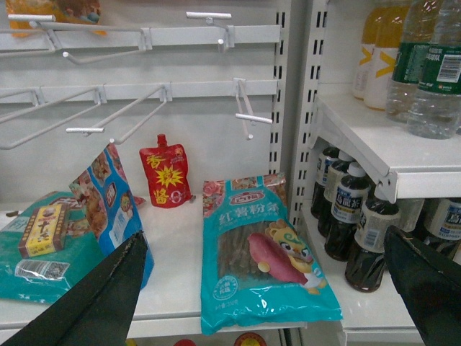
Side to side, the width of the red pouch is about 9.4 cm.
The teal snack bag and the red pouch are 29.0 cm apart.
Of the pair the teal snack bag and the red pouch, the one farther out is the red pouch.
